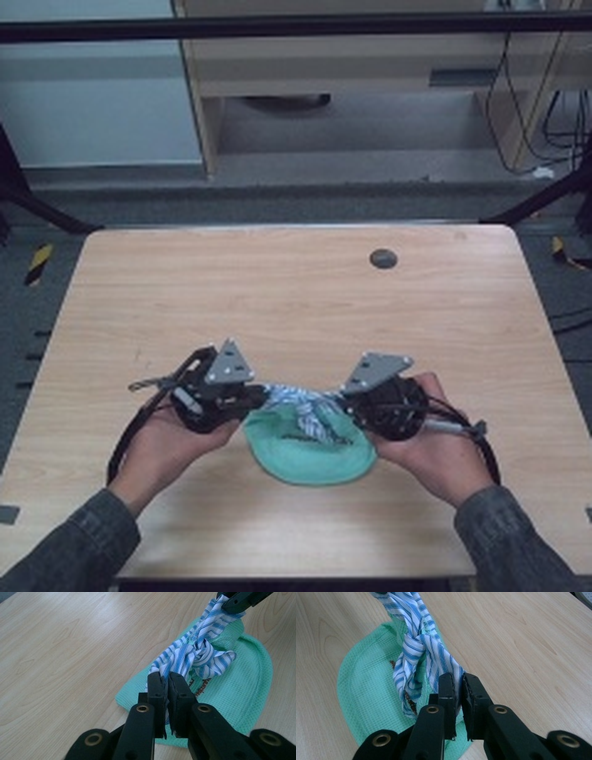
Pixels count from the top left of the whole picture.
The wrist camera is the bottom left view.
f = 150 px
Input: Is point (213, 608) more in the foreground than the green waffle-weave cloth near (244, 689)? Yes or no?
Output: Yes
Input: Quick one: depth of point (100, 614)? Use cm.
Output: Estimated at 26.5 centimetres.
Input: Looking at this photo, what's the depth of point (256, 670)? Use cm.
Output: Estimated at 18.5 centimetres.
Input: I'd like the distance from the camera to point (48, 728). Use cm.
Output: Point (48, 728) sits about 18.4 centimetres away.
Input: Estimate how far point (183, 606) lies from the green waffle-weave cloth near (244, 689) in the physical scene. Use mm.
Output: Roughly 163 millimetres in a straight line.
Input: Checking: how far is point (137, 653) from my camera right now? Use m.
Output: The camera is 0.221 metres from point (137, 653).
